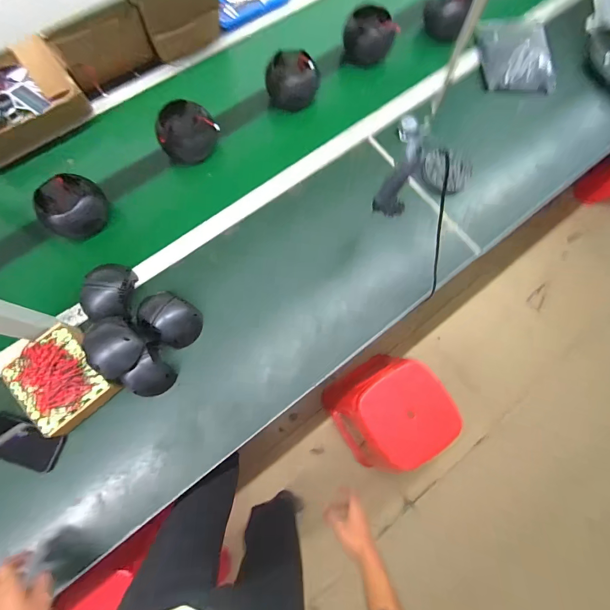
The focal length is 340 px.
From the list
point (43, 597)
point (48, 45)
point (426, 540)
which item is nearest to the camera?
point (43, 597)

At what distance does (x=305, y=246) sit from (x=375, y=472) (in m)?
0.968

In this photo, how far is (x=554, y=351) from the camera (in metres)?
1.574

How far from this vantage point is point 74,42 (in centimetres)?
74.8

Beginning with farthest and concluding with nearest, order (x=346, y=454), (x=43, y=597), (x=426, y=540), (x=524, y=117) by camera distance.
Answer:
(x=426, y=540) > (x=346, y=454) > (x=524, y=117) > (x=43, y=597)

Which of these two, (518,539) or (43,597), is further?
(518,539)

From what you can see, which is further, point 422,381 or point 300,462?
point 300,462

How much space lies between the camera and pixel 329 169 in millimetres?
809

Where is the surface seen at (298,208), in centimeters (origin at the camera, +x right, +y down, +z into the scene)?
(-1.5, -21.9, 76.3)

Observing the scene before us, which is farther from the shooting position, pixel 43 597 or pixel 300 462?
pixel 300 462

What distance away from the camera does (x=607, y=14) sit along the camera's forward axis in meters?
0.943

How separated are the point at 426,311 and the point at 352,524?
972 millimetres

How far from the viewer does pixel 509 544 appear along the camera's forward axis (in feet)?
5.201

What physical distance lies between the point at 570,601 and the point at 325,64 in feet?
7.214

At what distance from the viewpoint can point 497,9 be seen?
3.939 ft

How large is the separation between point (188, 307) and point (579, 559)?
186.2cm

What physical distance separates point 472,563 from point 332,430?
3.556ft

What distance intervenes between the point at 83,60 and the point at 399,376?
1.134 metres

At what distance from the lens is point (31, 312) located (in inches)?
26.26

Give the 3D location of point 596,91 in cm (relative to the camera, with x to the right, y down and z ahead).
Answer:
(79.4, -58.0, 91.6)

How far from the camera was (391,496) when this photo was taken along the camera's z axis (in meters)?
1.292

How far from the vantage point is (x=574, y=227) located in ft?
5.125

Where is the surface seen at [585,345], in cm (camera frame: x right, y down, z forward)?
(123.9, 18.1, 148.8)
